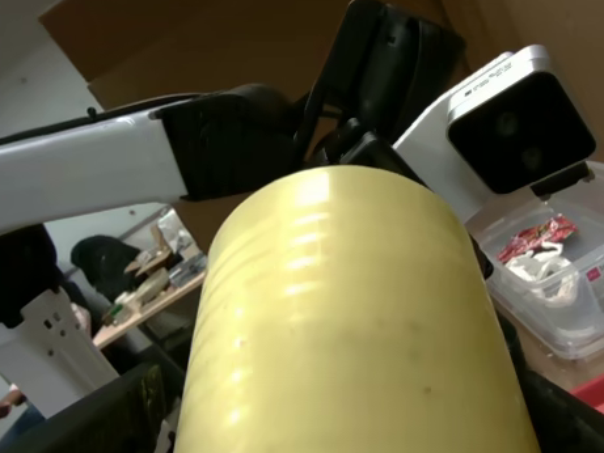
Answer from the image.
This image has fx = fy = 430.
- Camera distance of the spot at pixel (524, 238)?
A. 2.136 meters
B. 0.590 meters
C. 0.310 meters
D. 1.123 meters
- B
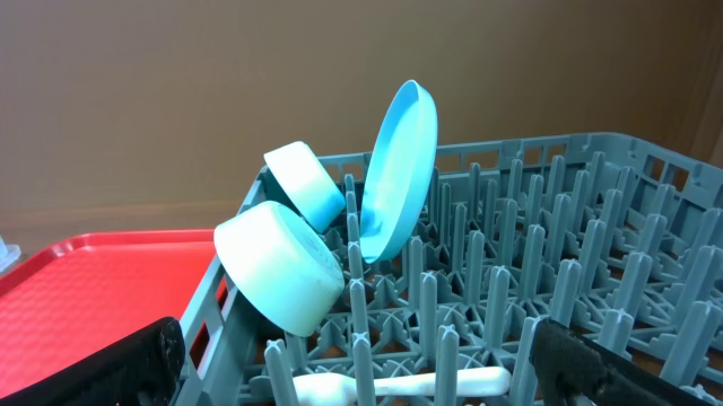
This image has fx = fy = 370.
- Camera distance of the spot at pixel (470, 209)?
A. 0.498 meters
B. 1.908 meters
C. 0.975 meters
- A
